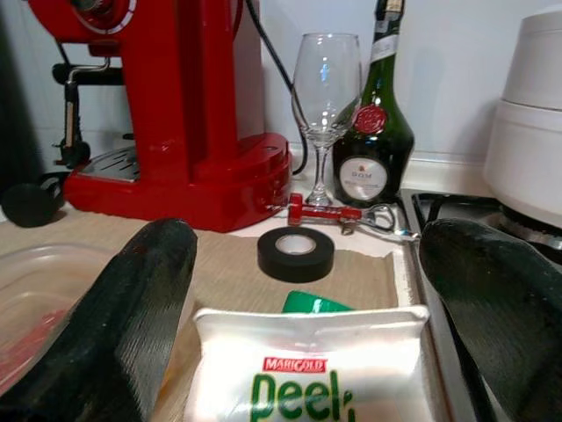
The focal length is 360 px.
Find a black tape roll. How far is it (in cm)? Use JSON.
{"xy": [293, 254], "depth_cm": 31.7}
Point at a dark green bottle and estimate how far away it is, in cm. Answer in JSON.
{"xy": [371, 154], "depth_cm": 40.9}
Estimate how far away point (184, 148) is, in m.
0.366
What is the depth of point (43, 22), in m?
0.355
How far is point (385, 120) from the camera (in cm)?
40.6
